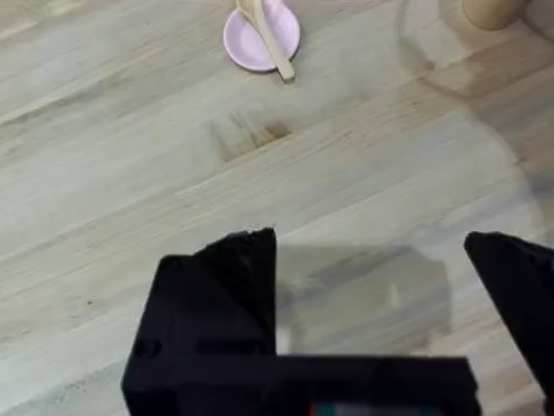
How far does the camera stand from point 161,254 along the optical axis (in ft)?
1.376

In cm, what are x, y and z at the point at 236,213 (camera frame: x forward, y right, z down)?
(42.2, -4.1, 0.5)

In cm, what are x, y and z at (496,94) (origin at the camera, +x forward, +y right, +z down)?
(42.8, 22.3, -11.5)

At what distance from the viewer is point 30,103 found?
44.9 cm

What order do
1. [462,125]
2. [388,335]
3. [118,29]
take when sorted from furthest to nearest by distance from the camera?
[118,29] → [462,125] → [388,335]

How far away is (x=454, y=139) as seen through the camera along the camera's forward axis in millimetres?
423

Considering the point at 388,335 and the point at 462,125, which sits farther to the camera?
the point at 462,125

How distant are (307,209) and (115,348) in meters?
0.231

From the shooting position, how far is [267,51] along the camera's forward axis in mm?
442

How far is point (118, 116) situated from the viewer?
443 mm

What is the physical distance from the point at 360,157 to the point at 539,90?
194mm

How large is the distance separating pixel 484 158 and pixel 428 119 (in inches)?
2.63

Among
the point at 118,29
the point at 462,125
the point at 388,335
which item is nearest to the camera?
the point at 388,335

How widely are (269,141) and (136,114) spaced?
0.143 m

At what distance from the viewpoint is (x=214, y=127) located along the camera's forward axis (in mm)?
436

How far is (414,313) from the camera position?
1.313 ft

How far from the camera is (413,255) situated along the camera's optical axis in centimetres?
40.9

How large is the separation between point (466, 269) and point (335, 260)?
126 mm

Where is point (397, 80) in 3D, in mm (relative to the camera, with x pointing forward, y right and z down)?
(435, 125, -132)

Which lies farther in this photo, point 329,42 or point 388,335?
point 329,42

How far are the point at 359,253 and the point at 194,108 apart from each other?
0.741 feet

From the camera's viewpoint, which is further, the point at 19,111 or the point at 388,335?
the point at 19,111

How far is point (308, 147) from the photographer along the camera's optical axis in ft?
1.407
